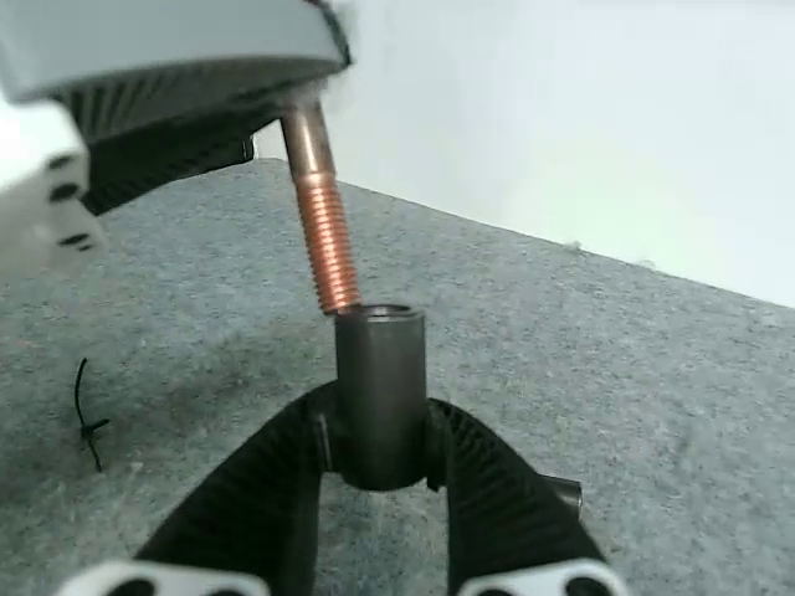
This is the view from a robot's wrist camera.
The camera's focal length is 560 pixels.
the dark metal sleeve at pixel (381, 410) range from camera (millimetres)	111
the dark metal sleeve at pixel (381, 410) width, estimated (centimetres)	1.8
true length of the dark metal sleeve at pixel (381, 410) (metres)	0.037
